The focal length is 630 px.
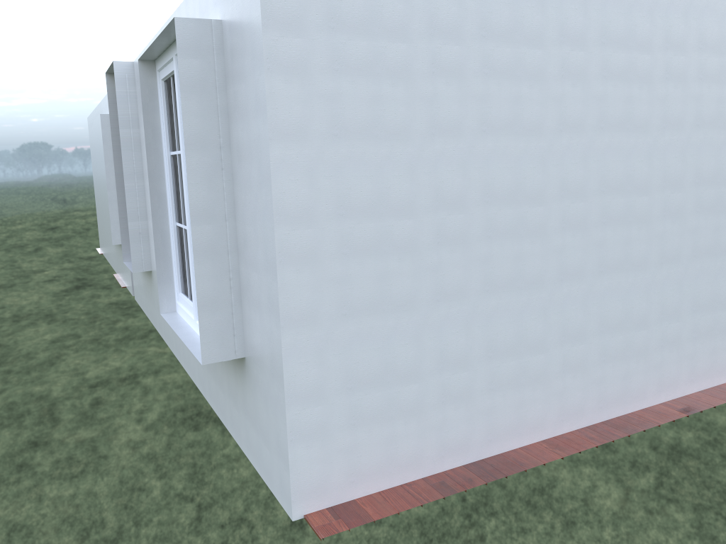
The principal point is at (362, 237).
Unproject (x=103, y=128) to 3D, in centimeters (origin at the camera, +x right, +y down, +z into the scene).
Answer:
(-389, -163, 943)

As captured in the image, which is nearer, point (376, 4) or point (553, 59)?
point (376, 4)

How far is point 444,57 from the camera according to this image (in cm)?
344

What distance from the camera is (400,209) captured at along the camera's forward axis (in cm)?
340

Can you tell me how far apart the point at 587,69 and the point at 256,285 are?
2.43m

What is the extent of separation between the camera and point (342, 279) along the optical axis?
3284 mm

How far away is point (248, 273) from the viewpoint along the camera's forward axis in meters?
3.58

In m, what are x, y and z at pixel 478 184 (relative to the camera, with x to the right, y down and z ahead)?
(0.67, -0.30, 3.62)

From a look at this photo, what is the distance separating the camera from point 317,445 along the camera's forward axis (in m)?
3.31

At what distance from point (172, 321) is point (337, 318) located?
6.54 feet

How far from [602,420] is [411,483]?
1.53 meters

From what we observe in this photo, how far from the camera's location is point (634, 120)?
4.14 metres

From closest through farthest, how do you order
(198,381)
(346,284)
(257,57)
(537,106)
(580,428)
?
(257,57)
(346,284)
(537,106)
(580,428)
(198,381)

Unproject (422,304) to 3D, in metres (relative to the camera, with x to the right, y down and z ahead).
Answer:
(0.34, 0.38, 3.52)

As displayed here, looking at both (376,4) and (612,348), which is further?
(612,348)

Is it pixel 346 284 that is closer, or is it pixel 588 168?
pixel 346 284

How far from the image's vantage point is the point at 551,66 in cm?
379

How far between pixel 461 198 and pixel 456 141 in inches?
12.8

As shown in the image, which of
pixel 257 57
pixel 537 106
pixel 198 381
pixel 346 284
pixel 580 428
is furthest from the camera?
pixel 198 381

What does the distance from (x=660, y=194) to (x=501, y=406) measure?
6.08 ft

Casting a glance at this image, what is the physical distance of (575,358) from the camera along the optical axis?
13.5 feet

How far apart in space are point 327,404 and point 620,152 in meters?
2.50

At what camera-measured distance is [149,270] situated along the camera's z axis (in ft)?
23.3
